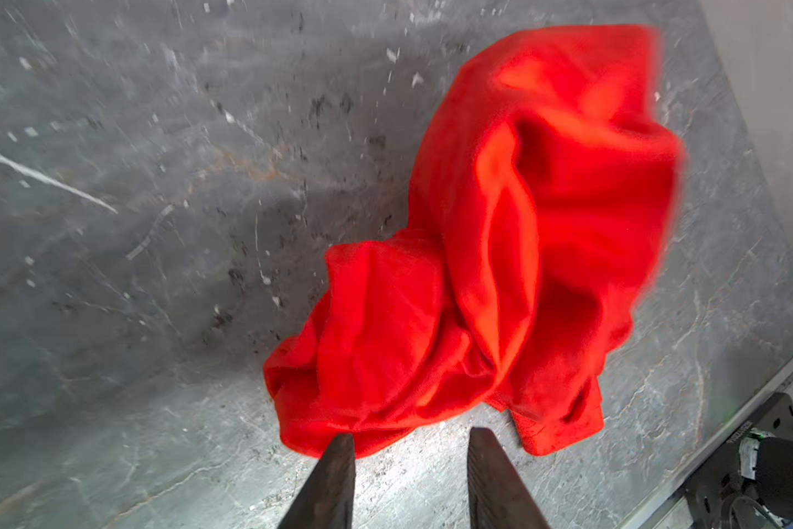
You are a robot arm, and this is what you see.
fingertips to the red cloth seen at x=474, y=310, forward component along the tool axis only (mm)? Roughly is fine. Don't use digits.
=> Forty-four millimetres.
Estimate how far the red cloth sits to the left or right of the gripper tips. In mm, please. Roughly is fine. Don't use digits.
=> Right: twenty-two millimetres.
